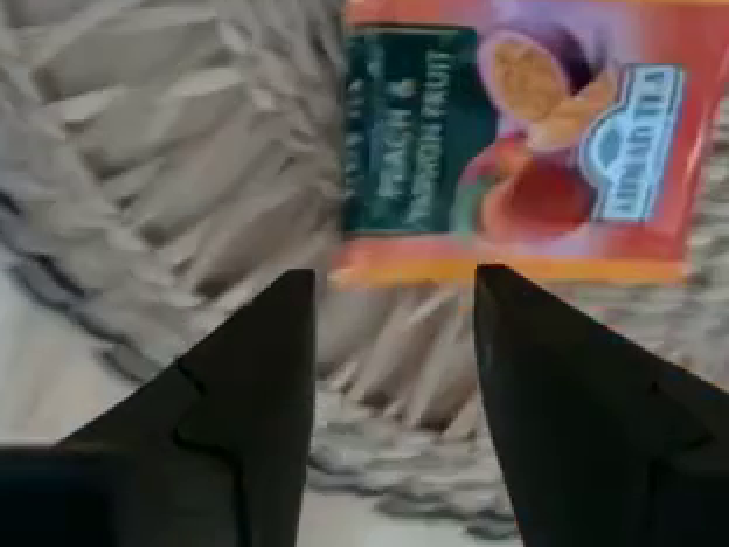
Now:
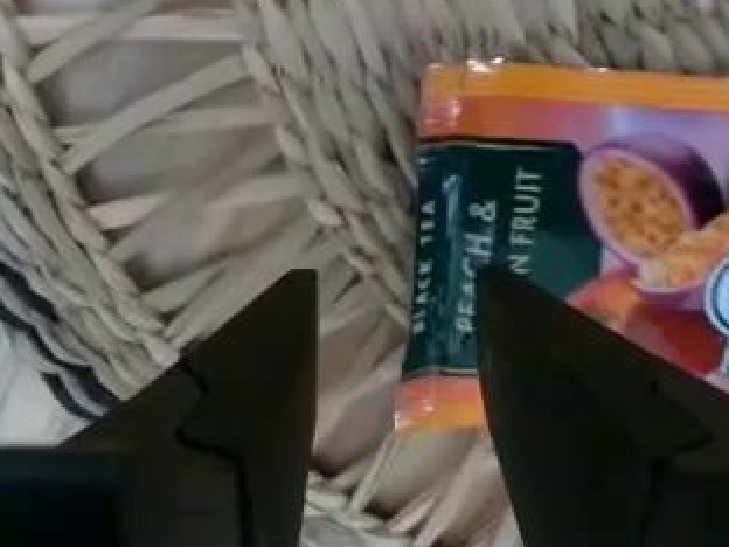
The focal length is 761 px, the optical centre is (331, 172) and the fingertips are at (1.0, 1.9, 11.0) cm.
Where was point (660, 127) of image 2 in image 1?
[542, 11]
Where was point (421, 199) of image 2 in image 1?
[350, 80]
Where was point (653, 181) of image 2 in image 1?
[537, 57]
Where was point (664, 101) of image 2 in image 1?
out of view
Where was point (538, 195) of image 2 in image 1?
[446, 72]
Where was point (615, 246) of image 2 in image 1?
[509, 113]
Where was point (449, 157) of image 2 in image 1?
[373, 42]
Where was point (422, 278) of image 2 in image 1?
[351, 149]
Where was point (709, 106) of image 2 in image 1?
out of view
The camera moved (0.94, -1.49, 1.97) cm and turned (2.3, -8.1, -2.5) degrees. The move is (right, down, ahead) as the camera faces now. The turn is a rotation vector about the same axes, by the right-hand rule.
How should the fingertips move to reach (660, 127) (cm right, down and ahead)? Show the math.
Match in image 1: (542, 11)
Lens distortion: small
Without the rotation = (542, 11) rotated by (-2.3, 8.1, 2.5) degrees = (668, 47)
Shift in y = 47 − 127 = -80 px
Pixels from centre = 47 − 172 = -125 px
Depth = (focal length × move down − pixels from centre × move ahead) ÷ shift = (761 × (-1.49) − (-125) × 1.97) ÷ (-80) = (-1133.89 − (-246.25)) ÷ (-80) = -887.64 ÷ (-80) = 11.1 cm
Right of the camera = (x − centre x) × depth ÷ focal length = (660 − 331) × 11.1 ÷ 761 = 4.8 cm
Down from the camera = (y − centre y) × depth ÷ focal length = (127 − 172) × 11.1 ÷ 761 = -0.7 cm
Offset = (right, down, depth) − fingertips = (4.8, -0.7, 11.1) − (1.0, 1.9, 11.0) = (3.8, -2.6, 0.1) cm
If I closed now, would that point be between the fingertips? no
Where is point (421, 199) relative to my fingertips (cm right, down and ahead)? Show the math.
Match in image 1: (350, 80)
Lens distortion: small
Without the rotation = (350, 80) rotated by (-2.3, 8.1, 2.5) degrees = (462, 113)
Shift in y = 113 − 199 = -86 px
Pixels from centre = 113 − 172 = -59 px
Depth = (focal length × move down − pixels from centre × move ahead) ÷ shift = (761 × (-1.49) − (-59) × 1.97) ÷ (-86) = (-1133.89 − (-116.23)) ÷ (-86) = -1017.66 ÷ (-86) = 11.8 cm
Right of the camera = (x − centre x) × depth ÷ focal length = (421 − 331) × 11.8 ÷ 761 = 1.4 cm
Down from the camera = (y − centre y) × depth ÷ focal length = (199 − 172) × 11.8 ÷ 761 = 0.4 cm
Offset = (right, down, depth) − fingertips = (1.4, 0.4, 11.8) − (1.0, 1.9, 11.0) = (0.4, -1.5, 0.8) cm
If I closed now, would that point be between the fingertips? maybe
